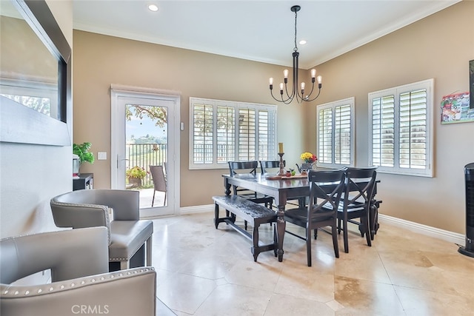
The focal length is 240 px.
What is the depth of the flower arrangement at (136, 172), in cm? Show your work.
Opposite edges: (126, 171), (146, 173)
True size ≈ 35.3 cm
Size in pixels = √((146 - 126)² + (173 - 171)²) = 20 px
Depth = focal length · true size / size in pixels = 240 · 35.3 / 20 = 423.6 cm
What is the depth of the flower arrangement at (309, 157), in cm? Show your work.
Opposite edges: (300, 157), (317, 157)
True size ≈ 24.8 cm
Size in pixels = 317 - 300 = 17 px
Depth = focal length · true size / size in pixels = 240 · 24.8 / 17 = 350.1 cm
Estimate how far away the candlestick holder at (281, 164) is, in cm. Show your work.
Opposite edges: (281, 152), (281, 176)
True size ≈ 34.1 cm
Size in pixels = 176 - 152 = 24 px
Depth = focal length · true size / size in pixels = 240 · 34.1 / 24 = 341.0 cm
